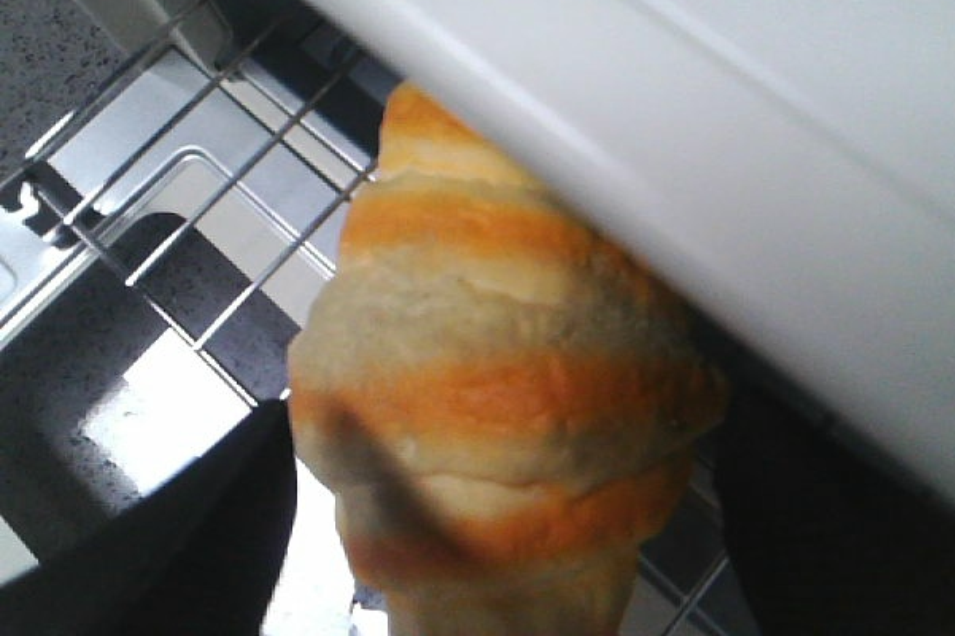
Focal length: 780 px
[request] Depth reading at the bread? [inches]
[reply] 4.5 inches
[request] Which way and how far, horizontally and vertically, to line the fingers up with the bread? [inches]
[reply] Left 0.1 inches, then up 0.3 inches
